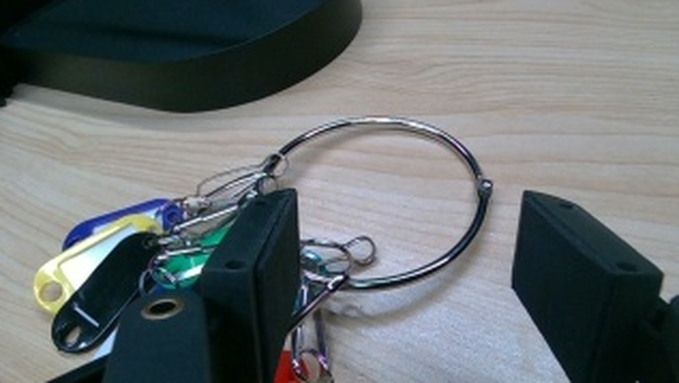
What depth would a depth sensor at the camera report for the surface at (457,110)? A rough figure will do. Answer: approx. 0.20 m
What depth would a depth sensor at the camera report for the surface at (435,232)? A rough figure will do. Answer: approx. 0.16 m
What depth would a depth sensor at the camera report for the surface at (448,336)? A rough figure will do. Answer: approx. 0.13 m
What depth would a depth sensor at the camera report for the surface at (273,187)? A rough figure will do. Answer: approx. 0.19 m
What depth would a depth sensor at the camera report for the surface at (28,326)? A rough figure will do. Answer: approx. 0.17 m
